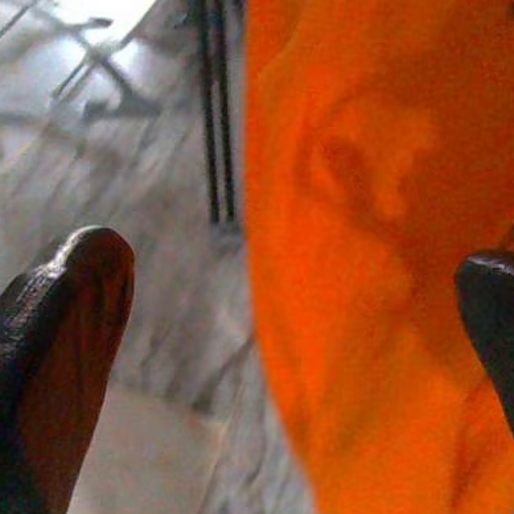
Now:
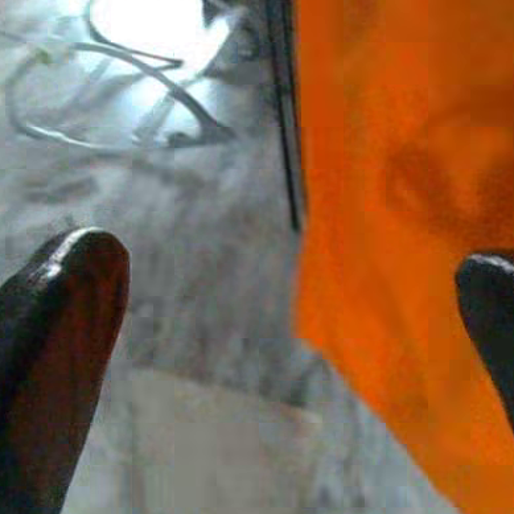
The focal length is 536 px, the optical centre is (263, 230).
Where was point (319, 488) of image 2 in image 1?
[218, 503]
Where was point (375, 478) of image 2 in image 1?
[278, 493]
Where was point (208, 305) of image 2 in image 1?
hidden
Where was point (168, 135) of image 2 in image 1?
[86, 102]
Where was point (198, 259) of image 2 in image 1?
hidden
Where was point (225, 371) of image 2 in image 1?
[130, 371]
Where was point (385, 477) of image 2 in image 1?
[288, 492]
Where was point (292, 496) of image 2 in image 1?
[190, 510]
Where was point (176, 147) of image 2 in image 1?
[94, 117]
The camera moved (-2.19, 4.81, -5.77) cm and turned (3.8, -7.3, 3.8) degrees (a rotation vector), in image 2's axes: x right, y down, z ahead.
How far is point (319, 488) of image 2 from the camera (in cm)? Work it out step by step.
In image 1: (218, 503)
Lens distortion: small
With the camera's turn undone = (218, 503) rotated by (-3.8, 7.3, -3.8) degrees = (306, 549)
Disparity in y = 549 - 488 = 61 px
Pixels from centre = 549 - 230 = 319 px
Depth = (focal length * move down - pixels from centre * move ahead) / disparity = (536 * 4.81 - 319 * (-5.77)) / 61 = (2578.16 - (-1840.63)) / 61 = 4418.79 / 61 = 72.4 cm
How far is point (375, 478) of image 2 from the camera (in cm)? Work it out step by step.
In image 1: (278, 493)
Lens distortion: small
With the camera's turn undone = (278, 493) rotated by (-3.8, 7.3, -3.8) degrees = (368, 539)
Disparity in y = 539 - 478 = 61 px
Pixels from centre = 539 - 230 = 309 px
Depth = (focal length * move down - pixels from centre * move ahead) / disparity = (536 * 4.81 - 309 * (-5.77)) / 61 = (2578.16 - (-1782.93)) / 61 = 4361.09 / 61 = 71.5 cm
